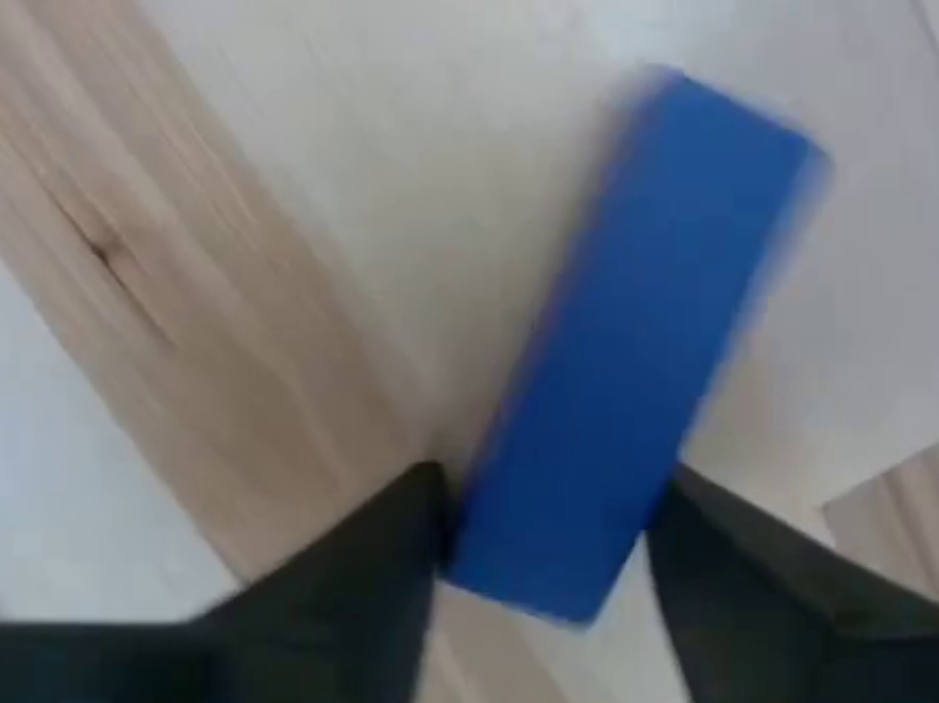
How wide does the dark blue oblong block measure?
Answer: 24mm
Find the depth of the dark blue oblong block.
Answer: 83mm
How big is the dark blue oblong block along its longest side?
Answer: 71mm
